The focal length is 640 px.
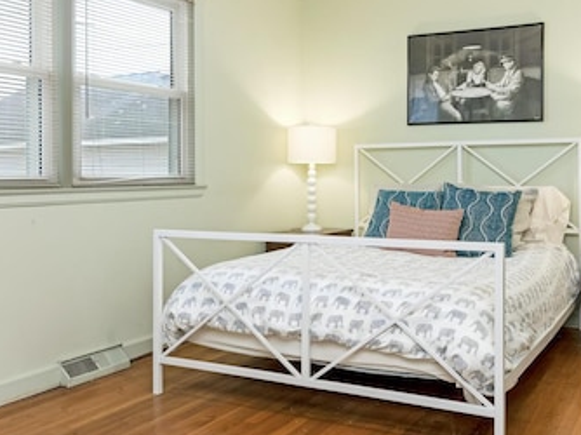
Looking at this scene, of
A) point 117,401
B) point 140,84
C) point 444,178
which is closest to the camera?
point 117,401

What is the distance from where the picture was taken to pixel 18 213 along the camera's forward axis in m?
3.07

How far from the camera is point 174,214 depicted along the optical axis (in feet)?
12.8

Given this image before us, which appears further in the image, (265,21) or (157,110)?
(265,21)

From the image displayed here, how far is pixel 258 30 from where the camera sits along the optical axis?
4.56 m

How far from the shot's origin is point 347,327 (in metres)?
2.56

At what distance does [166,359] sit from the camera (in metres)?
3.07

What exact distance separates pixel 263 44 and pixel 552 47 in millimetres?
2016

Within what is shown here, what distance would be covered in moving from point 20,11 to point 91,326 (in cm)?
159

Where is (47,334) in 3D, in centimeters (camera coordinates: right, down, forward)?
(-116, 56, 324)

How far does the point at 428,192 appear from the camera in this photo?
4116 millimetres

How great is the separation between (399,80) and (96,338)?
2.69 m

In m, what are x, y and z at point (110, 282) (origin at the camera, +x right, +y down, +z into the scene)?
(-0.95, 0.34, 3.54)

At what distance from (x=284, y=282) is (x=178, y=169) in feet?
4.97

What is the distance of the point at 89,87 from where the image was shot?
3413mm

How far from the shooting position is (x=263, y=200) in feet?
15.3

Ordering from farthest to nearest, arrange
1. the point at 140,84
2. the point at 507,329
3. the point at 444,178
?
1. the point at 444,178
2. the point at 140,84
3. the point at 507,329

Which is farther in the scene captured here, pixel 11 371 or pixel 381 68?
pixel 381 68

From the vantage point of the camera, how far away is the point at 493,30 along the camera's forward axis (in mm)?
4206

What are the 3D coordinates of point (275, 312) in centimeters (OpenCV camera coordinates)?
(-6, 40, 274)

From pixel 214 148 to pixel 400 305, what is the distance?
2.11 m

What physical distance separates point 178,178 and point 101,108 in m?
0.66
